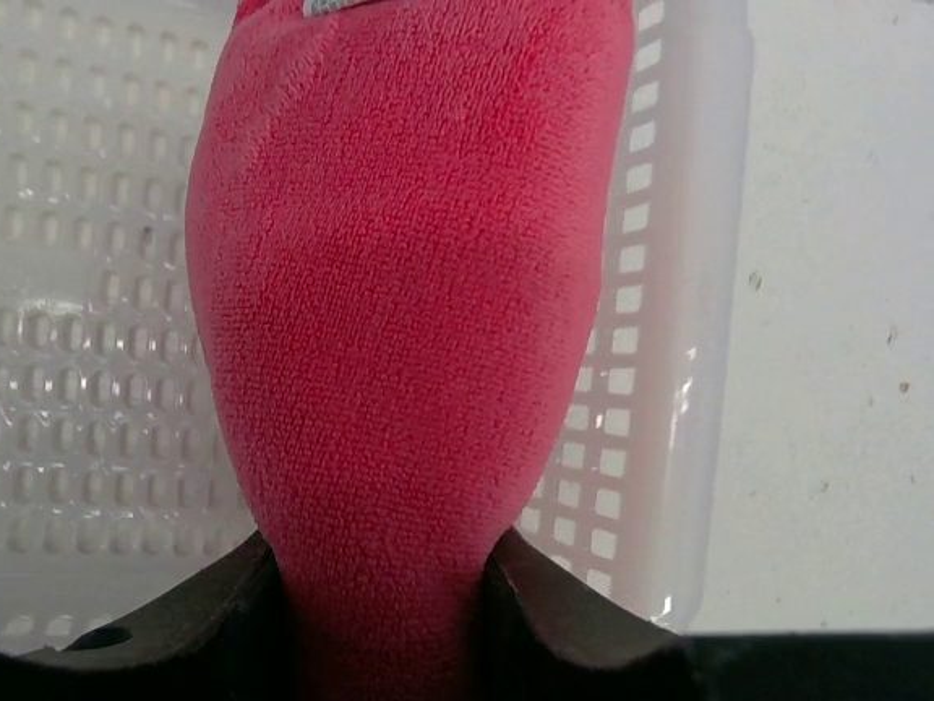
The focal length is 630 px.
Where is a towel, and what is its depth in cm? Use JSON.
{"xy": [402, 166], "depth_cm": 9.8}
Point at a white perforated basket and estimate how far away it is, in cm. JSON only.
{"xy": [67, 479], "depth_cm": 19.6}
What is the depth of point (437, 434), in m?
0.098
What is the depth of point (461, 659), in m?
0.102
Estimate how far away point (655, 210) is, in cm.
15.1
